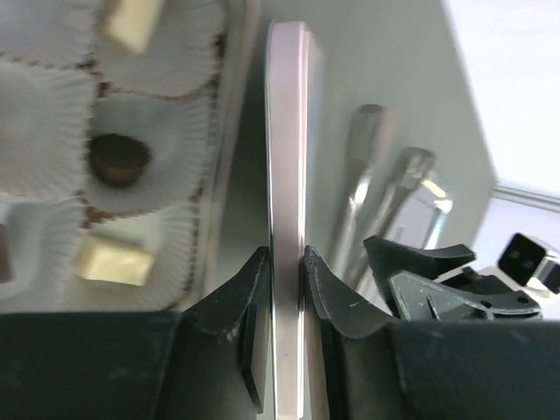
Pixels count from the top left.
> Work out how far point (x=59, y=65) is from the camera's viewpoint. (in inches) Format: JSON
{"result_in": 5.3}
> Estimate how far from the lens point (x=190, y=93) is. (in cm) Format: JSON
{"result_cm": 18.0}
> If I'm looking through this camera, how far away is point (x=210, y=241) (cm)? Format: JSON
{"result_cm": 21.7}
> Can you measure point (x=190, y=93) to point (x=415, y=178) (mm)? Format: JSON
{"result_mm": 383}
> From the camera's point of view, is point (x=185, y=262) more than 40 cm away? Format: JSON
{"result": false}
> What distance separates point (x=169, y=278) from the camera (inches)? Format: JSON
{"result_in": 8.4}
